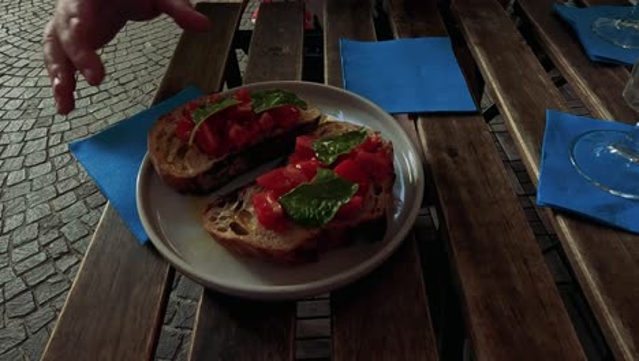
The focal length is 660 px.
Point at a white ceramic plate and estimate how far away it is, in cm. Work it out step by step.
Pixel: (260, 274)
Opposite edges: (164, 255), (421, 167)
Span in the image = √((421 - 164)² + (255 - 167)²) = 272 px
Physical span ≈ 22.6 cm
Distance from the camera = focal length × physical span / span in the image = 660 × 22.6 / 272 = 54.8 cm
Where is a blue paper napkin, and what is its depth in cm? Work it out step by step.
Pixel: (124, 157)
Opposite edges: (107, 197), (187, 88)
Span in the image = √((187 - 107)² + (197 - 88)²) = 135 px
Physical span ≈ 13.3 cm
Distance from the camera = focal length × physical span / span in the image = 660 × 13.3 / 135 = 65.0 cm
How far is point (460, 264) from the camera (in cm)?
53.0
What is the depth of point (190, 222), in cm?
57.4
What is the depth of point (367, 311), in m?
0.510
